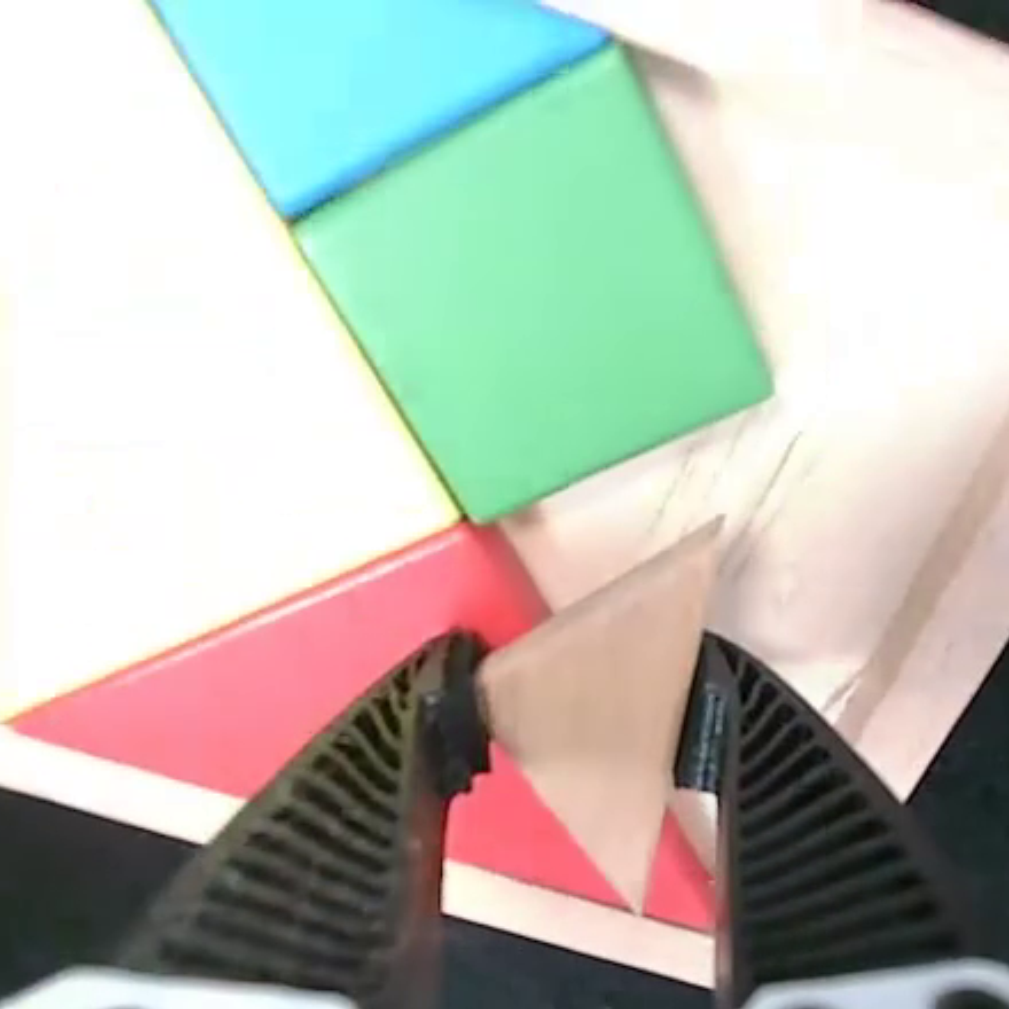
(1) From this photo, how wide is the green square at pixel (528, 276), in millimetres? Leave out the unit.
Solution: 35
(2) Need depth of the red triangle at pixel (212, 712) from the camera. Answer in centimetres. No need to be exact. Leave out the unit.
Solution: 13
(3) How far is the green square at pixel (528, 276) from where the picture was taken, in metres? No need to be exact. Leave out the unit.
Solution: 0.10
